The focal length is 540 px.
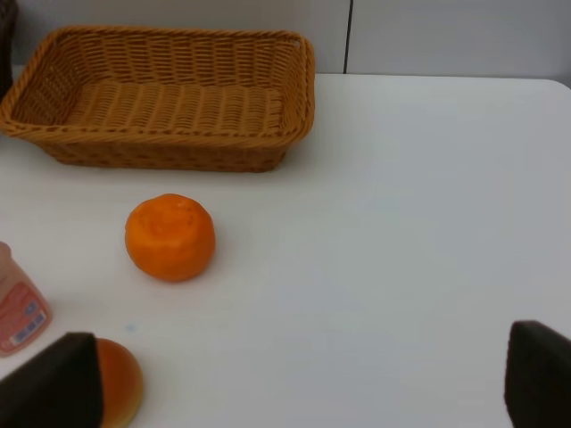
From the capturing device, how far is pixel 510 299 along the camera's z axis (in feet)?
1.46

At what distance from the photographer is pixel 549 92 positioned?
2.099 ft

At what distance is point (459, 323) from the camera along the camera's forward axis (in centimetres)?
43.0

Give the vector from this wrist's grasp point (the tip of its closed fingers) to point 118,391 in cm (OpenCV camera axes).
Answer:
(-11.2, 8.2, 23.1)

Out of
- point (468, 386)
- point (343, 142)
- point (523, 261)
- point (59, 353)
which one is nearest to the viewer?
point (59, 353)

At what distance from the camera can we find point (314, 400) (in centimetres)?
38.7

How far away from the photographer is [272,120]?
58.7 cm

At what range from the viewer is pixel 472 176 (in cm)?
54.3

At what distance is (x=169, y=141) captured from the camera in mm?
481

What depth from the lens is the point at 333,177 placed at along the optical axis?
543 millimetres

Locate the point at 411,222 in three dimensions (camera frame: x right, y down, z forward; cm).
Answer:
(12.0, 0.5, 50.3)

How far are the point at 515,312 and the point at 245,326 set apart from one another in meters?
0.22

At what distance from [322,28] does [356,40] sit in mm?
42

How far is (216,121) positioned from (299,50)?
0.392ft

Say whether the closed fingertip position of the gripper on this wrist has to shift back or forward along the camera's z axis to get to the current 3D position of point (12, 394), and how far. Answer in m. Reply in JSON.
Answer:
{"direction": "back", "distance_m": 0.029}

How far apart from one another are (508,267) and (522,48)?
301 mm

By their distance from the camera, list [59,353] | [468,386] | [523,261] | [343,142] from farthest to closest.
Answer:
[343,142] > [523,261] > [468,386] > [59,353]

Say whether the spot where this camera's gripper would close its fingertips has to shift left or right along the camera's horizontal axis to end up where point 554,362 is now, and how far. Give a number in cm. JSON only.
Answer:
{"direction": "right", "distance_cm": 4.4}

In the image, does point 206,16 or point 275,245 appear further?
point 206,16

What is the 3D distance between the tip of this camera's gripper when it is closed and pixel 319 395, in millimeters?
288

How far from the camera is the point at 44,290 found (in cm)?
45.2

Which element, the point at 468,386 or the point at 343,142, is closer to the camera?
the point at 468,386

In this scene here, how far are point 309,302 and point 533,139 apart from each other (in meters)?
0.32

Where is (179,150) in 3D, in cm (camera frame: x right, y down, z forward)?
(-9.8, -6.4, 50.7)

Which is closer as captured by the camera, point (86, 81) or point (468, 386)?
point (468, 386)

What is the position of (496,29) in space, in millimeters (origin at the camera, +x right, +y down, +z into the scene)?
(241, -213, 615)

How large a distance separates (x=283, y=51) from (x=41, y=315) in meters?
0.37
